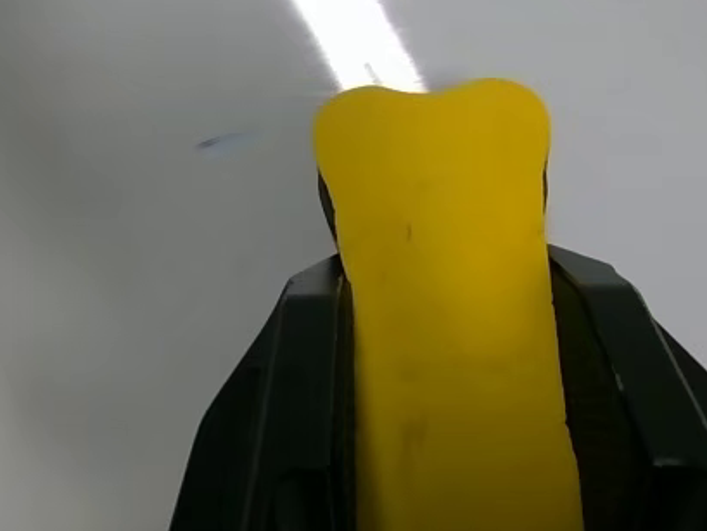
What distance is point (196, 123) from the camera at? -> 12.0 cm
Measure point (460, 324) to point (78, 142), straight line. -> 7.9 cm
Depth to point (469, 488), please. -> 7.6 cm
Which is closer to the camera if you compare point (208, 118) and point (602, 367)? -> Point (602, 367)
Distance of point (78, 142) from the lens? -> 12.1 cm
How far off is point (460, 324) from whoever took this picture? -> 8.1 cm
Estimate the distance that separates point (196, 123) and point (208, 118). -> 0.2 cm
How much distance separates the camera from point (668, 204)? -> 11.8 cm
